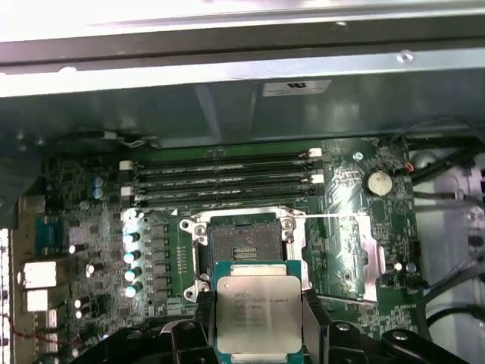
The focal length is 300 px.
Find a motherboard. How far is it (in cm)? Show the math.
Position in the image: (142, 223)
Edge pixels: (37, 257), (416, 233)
Apparent size = sqrt((416 - 37)^2 + (257 - 233)^2) = 380 px
Real size ≈ 30.2 cm
Distance = focal length * real size / apparent size = 300 * 30.2 / 380 = 23.8 cm
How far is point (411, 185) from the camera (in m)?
0.250
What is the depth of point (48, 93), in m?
0.101
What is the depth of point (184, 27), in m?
0.101
